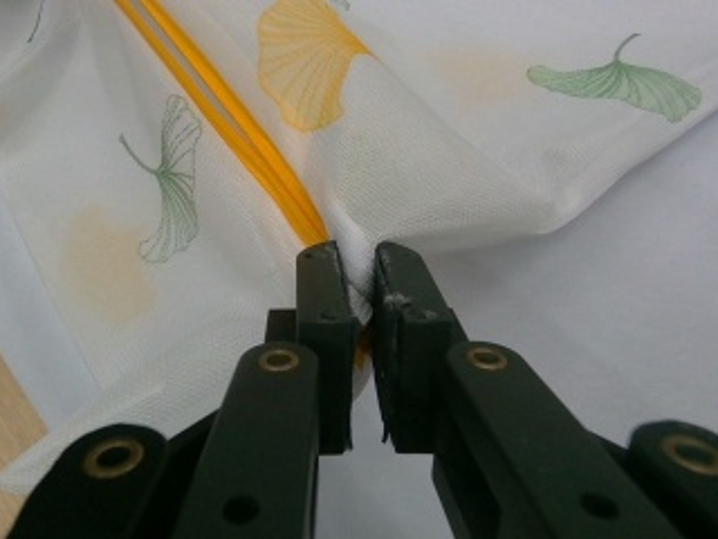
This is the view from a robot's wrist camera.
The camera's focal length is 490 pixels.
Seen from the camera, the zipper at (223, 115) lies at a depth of 14.4cm.
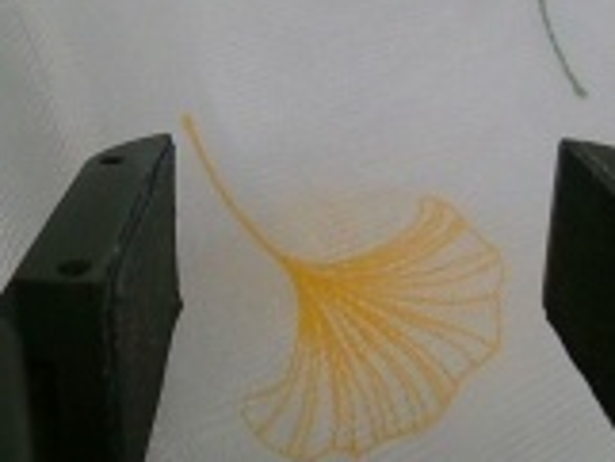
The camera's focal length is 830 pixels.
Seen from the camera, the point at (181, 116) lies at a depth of 14.3cm.
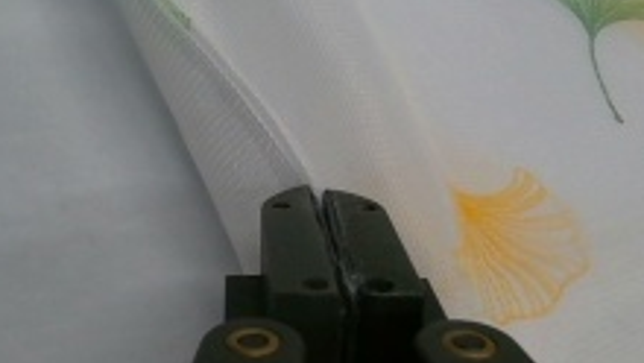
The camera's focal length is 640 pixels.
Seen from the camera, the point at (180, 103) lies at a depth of 12.8cm.
